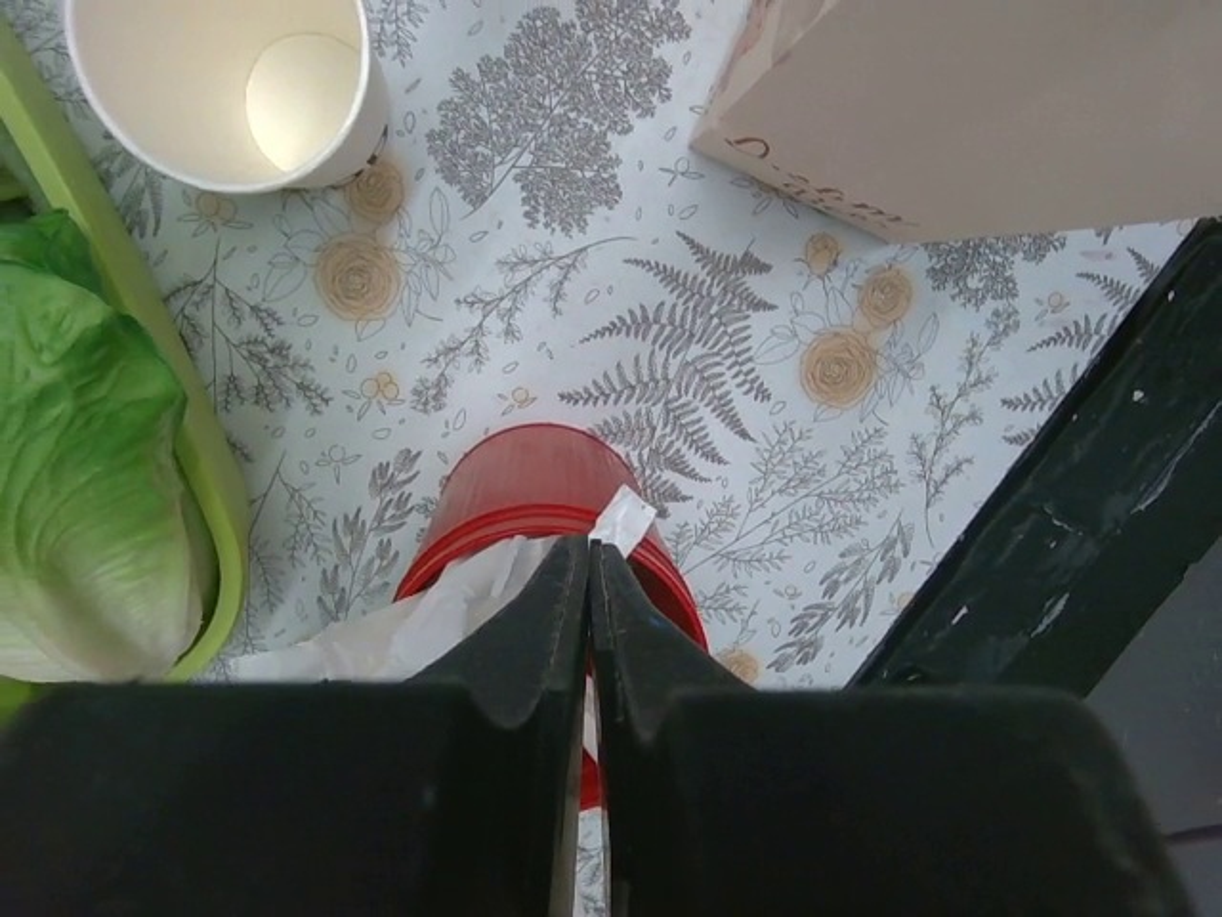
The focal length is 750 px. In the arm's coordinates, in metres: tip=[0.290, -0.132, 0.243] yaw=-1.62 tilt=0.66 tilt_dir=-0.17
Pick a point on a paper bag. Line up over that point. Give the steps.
Paper bag: pixel (930, 119)
Spot straight below the gripper: (554, 401)
Error right in the image: about 0.100 m
Error up in the image: about 0.098 m
Image right, in the arm's axes = (cos(yaw), sin(yaw)) = (cos(-1.62), sin(-1.62)) = (-0.049, -0.999)
Image up, in the arm's axes = (-sin(yaw), cos(yaw)) = (0.999, -0.049)
Move = error right * image right + error up * image up = 0.100 * (-0.049, -0.999) + 0.098 * (0.999, -0.049) = (0.093, -0.105) m
New position = tip + move = (0.290, -0.132) + (0.093, -0.105) = (0.383, -0.237) m
Length of the move = sqrt(0.093^2 + (-0.105)^2) = 0.140 m
Lined up before the move (within 0.02 m)? 0.140 >= 0.02, so no
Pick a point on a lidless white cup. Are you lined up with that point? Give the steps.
Lidless white cup: pixel (239, 96)
Spot straight below the gripper: (554, 401)
Error right in the image: about -0.132 m
Error up in the image: about 0.134 m
Image right, in the arm's axes = (cos(yaw), sin(yaw)) = (cos(-1.62), sin(-1.62)) = (-0.049, -0.999)
Image up, in the arm's axes = (-sin(yaw), cos(yaw)) = (0.999, -0.049)
Move = error right * image right + error up * image up = -0.132 * (-0.049, -0.999) + 0.134 * (0.999, -0.049) = (0.140, 0.125) m
New position = tip + move = (0.290, -0.132) + (0.140, 0.125) = (0.430, -0.007) m
Length of the move = sqrt(0.140^2 + 0.125^2) = 0.188 m
Lined up (within 0.02 m)? 0.188 >= 0.02, so no
